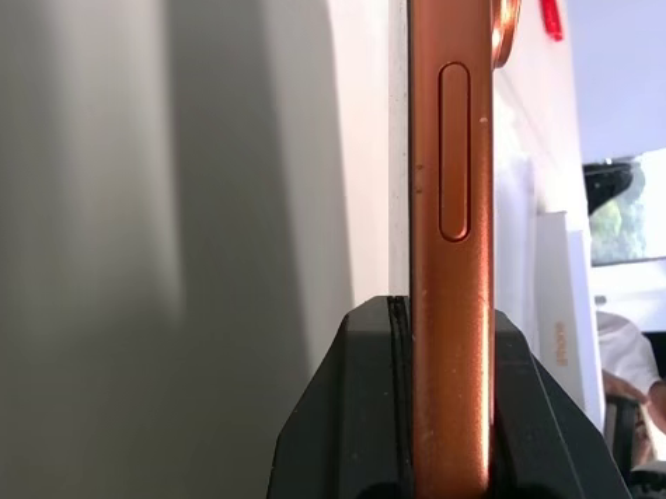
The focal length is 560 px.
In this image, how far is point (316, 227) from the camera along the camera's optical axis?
13.9 cm

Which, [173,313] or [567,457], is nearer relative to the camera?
[567,457]

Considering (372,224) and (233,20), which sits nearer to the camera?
(233,20)

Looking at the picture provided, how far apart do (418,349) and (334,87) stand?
0.109 meters

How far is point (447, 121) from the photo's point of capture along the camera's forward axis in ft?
0.204

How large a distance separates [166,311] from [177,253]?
1.1 cm

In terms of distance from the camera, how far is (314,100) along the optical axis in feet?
0.475

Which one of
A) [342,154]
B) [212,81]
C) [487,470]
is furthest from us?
[342,154]

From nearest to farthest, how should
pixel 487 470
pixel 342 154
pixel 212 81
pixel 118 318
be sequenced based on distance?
pixel 487 470 → pixel 118 318 → pixel 212 81 → pixel 342 154

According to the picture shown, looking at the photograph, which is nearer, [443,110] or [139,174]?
[443,110]

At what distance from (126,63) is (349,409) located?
0.068m

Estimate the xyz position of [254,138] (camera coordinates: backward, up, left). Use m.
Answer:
(-0.122, 0.024, 0.017)

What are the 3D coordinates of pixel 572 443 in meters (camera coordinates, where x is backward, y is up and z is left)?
(-0.063, -0.023, -0.029)

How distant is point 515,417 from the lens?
0.066 m

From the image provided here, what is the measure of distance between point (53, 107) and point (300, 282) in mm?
65

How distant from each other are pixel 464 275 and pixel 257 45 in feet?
0.291

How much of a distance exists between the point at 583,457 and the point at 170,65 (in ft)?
0.303

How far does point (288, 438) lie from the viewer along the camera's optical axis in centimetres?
6.6

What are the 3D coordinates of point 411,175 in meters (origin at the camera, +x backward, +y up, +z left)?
(-0.063, 0.008, -0.009)

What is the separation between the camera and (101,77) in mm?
91

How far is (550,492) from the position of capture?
0.183 feet

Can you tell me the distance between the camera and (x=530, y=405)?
6.7cm

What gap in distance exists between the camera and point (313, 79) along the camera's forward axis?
145 millimetres
